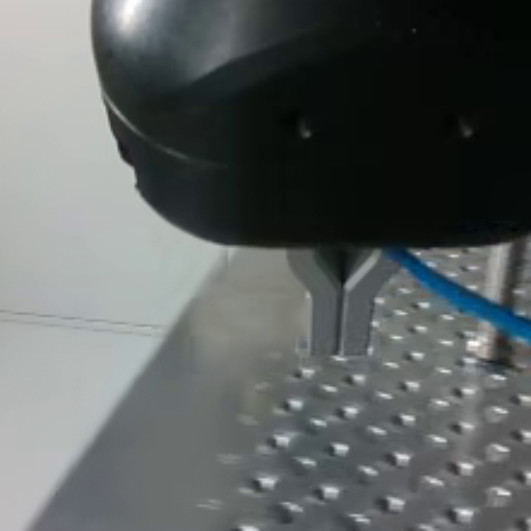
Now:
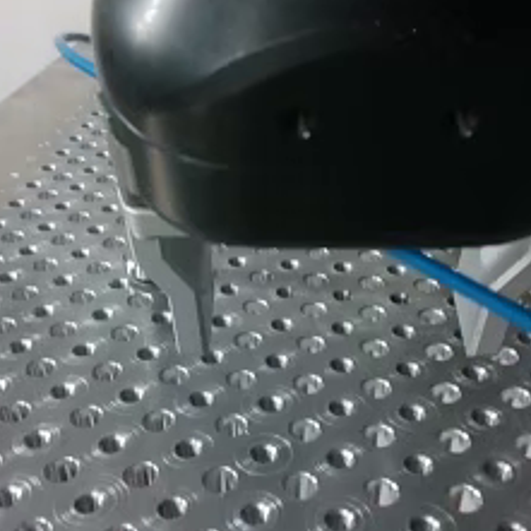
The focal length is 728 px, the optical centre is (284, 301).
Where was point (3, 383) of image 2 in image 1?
[404, 456]
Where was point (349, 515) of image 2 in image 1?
out of view
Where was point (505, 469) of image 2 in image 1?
out of view
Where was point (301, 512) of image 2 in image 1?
out of view
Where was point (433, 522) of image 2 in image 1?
out of view
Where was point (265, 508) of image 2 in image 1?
out of view
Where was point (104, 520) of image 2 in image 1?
out of view
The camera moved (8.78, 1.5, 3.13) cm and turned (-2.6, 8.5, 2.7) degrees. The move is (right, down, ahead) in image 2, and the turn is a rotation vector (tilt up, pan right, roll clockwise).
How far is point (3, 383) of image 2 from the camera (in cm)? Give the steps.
Same point in image 1: (404, 456)
Lens distortion: small
With the camera's turn undone = (404, 456) rotated by (2.6, -8.5, -2.7) degrees = (301, 417)
Parallax in x = 301 - 3 = 298 px
Pixels from centre = 301 - 284 = 17 px
Depth = (focal length × move right - pixels from centre × move ahead) / parallax = (728 × 8.78 - 17 × 3.13) / 298 = (6391.84 - 53.21) / 298 = 6338.63 / 298 = 21.3 cm
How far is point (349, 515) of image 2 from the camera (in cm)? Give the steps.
Same point in image 1: out of view, so can't triangulate
Depth by eye ≈ 17.4 cm
